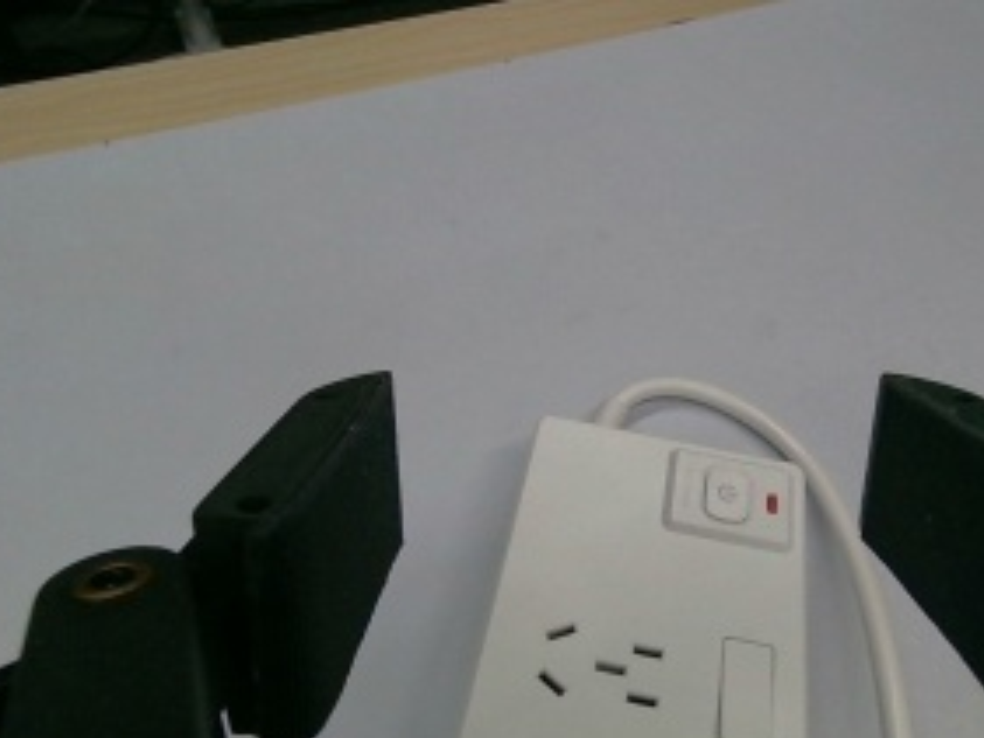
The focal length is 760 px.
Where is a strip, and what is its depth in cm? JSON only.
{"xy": [663, 645], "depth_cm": 20.1}
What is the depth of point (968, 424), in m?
0.088
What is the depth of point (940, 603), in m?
0.093
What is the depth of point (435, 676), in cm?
21.6
